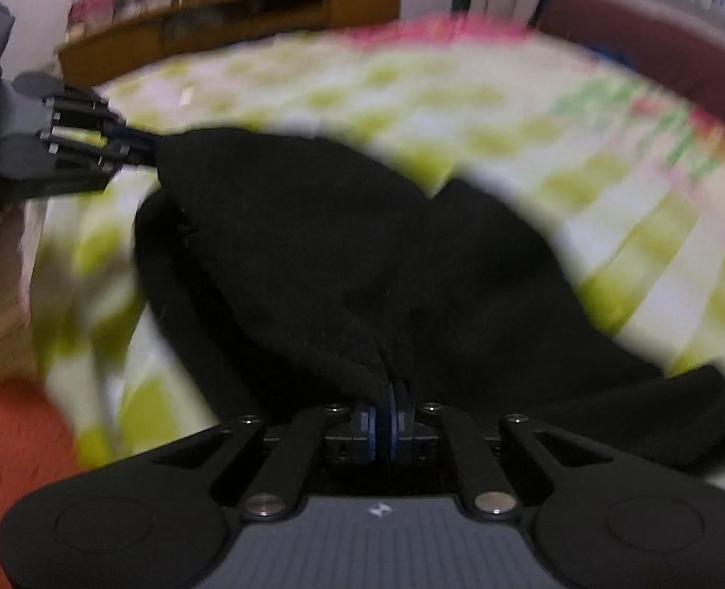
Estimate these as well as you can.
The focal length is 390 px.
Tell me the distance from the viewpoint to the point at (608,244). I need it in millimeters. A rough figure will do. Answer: 319
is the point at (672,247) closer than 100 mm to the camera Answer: no
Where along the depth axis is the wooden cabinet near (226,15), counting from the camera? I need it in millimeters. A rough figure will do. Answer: 1100
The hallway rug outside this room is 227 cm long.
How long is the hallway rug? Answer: The hallway rug is 227 cm long.
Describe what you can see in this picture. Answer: My gripper is holding a piece of black cloth over a bed with a patterned cover, while another gripper holds the cloth at the left.
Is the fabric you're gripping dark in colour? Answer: Yes, it is.
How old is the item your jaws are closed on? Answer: I can't tell from the photo.
